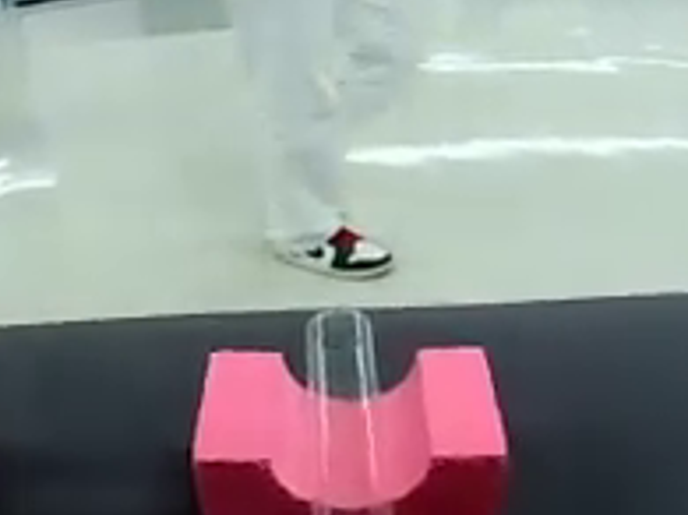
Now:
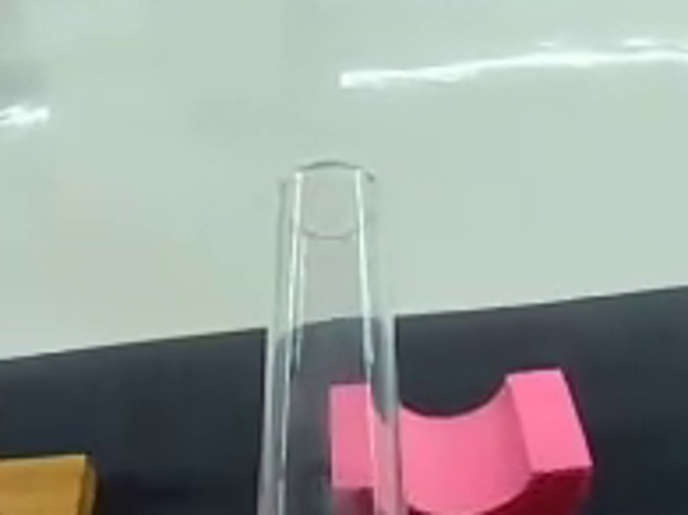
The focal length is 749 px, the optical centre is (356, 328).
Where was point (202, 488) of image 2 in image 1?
[88, 467]
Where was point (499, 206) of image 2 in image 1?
[489, 279]
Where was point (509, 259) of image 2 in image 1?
hidden
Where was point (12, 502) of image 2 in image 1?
out of view
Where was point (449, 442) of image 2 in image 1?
[358, 429]
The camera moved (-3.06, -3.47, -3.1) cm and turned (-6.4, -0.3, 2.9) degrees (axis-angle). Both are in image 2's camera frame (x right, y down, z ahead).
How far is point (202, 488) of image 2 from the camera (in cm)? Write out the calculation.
Match in image 1: (88, 467)
Lens distortion: too large to triangulate
Depth: about 25.9 cm
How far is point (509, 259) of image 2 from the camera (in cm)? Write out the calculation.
Match in image 1: hidden, so can't triangulate
Depth: about 162.7 cm
